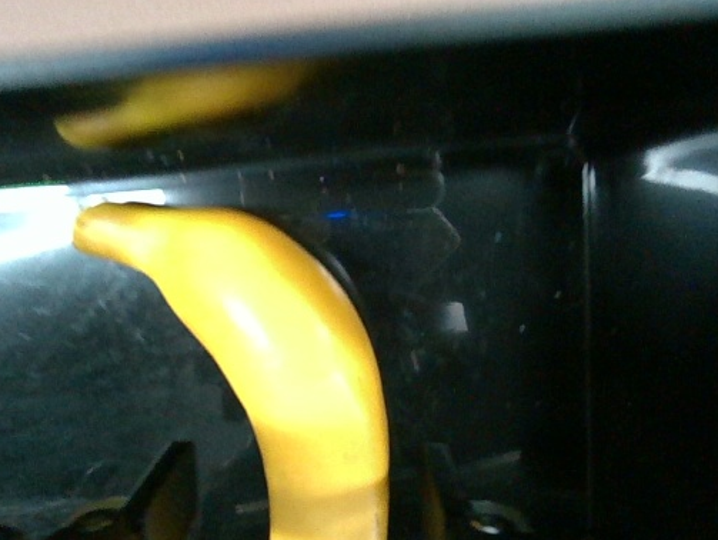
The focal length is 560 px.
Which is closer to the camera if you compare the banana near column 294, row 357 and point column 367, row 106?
point column 367, row 106
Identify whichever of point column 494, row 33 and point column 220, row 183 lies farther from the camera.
point column 220, row 183
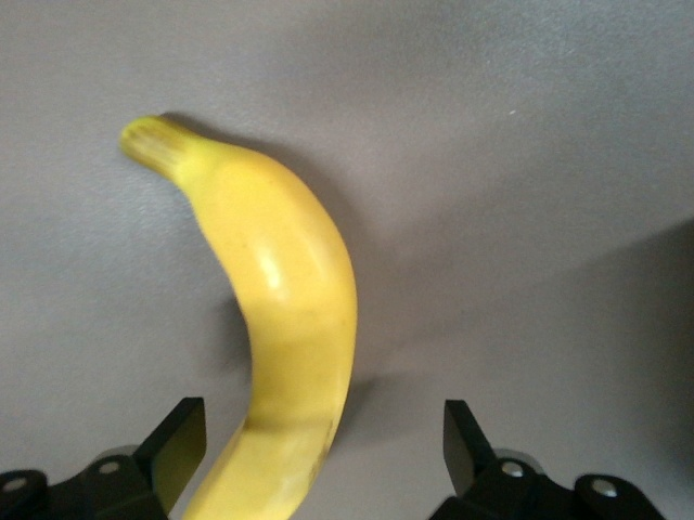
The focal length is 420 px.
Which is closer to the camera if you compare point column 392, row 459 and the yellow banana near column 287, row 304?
yellow banana near column 287, row 304
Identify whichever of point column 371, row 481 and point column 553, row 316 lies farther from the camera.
point column 371, row 481
